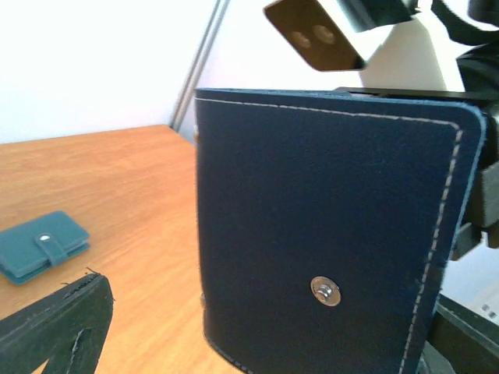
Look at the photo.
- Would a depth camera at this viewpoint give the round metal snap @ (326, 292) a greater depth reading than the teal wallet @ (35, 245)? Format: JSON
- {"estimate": "no"}
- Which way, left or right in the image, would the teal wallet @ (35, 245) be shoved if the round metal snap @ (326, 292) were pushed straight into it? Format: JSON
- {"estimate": "left"}
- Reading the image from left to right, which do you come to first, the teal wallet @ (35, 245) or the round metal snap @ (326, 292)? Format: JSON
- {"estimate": "the teal wallet"}
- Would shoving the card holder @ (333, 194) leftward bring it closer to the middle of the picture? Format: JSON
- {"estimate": "yes"}
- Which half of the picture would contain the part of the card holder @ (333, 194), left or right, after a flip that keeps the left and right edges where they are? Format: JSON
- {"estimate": "right"}
